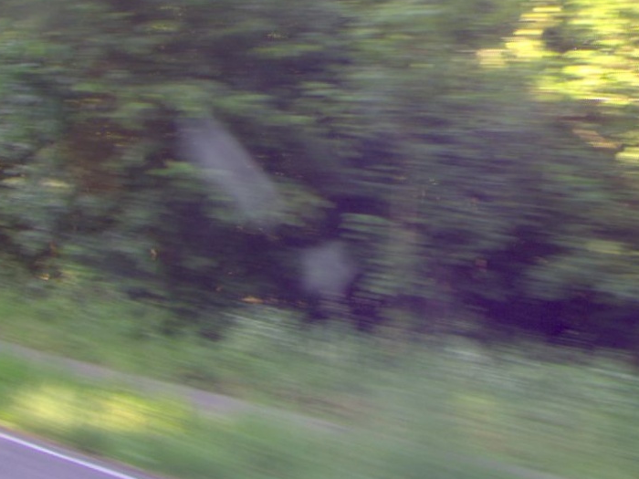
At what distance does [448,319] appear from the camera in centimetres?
1473

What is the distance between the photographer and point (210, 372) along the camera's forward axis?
11.4 m

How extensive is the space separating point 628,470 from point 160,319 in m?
8.43

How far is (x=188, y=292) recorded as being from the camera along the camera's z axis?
14638mm

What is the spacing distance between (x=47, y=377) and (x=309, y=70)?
243 inches

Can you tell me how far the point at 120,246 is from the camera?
1501cm

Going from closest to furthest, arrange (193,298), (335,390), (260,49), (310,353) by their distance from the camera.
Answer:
(335,390) → (310,353) → (260,49) → (193,298)

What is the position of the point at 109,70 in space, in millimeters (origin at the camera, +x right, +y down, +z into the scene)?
(-2987, -2336, 13646)

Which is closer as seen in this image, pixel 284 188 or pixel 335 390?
pixel 335 390

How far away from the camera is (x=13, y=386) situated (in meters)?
8.95

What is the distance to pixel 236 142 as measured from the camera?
1327 centimetres

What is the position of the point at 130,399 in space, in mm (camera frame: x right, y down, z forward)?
(-1703, 1420, 8477)

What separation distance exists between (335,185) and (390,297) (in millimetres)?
2545

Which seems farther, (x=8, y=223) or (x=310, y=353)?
(x=8, y=223)

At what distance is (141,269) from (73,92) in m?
3.16

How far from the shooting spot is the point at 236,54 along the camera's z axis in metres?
13.2

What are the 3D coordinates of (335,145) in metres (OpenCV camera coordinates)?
(0.26, -1.29, 13.06)

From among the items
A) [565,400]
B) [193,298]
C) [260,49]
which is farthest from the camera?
[193,298]

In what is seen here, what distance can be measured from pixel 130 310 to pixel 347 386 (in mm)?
5306

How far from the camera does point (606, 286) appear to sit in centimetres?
1110

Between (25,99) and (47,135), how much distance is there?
4.37ft

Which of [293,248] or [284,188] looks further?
[293,248]

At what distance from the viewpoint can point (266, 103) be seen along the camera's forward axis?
1271cm
